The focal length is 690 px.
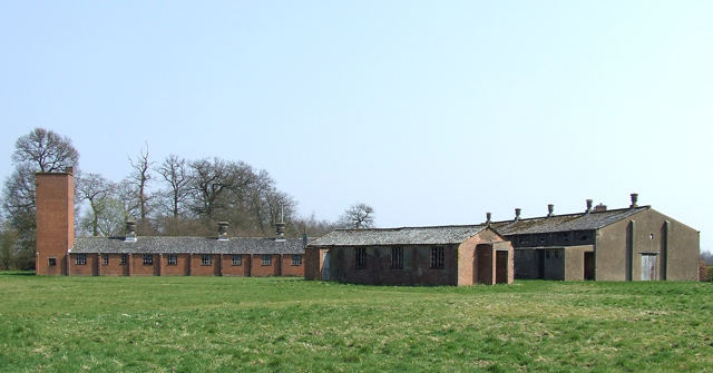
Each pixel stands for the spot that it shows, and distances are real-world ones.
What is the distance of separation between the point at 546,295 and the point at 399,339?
1676 centimetres

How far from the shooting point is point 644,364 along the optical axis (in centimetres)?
1437

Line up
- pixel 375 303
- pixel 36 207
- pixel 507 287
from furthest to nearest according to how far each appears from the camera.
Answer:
1. pixel 36 207
2. pixel 507 287
3. pixel 375 303

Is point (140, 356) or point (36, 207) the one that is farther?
point (36, 207)

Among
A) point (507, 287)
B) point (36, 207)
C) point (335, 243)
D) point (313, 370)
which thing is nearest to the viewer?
point (313, 370)

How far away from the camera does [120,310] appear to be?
26.8m

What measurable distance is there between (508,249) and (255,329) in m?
30.2

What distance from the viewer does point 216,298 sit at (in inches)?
1288

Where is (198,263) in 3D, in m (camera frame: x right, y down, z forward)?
(-16.41, 8.00, 71.38)

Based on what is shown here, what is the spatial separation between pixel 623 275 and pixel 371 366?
142 feet

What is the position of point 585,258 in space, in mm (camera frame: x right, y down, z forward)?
(17512, 5539, 52438)

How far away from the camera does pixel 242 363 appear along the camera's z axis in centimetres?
1490

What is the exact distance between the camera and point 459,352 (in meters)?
16.0

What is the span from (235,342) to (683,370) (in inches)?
411

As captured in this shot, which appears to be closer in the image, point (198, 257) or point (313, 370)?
point (313, 370)

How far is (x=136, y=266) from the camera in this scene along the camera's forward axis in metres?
70.6

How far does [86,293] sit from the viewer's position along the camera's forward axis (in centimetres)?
3775

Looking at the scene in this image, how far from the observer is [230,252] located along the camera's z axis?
235 feet

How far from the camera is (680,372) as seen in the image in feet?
44.9

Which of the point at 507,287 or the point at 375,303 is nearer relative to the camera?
the point at 375,303

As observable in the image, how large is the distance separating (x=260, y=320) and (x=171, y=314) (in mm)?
4040

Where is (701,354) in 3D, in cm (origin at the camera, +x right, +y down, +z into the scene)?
(767, 374, 1526)

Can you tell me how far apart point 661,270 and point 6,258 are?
229 ft
